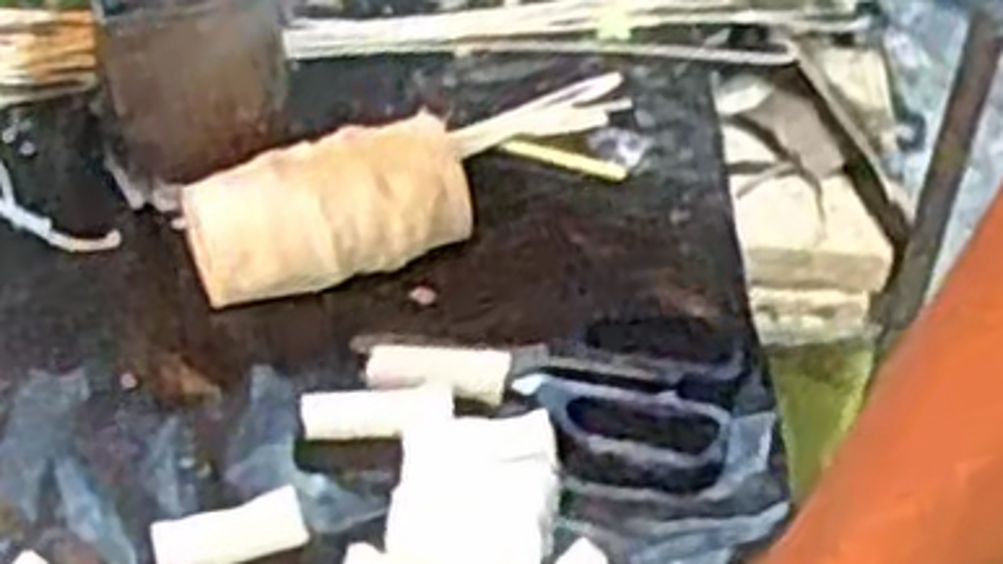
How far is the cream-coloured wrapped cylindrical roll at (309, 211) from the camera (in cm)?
78.5
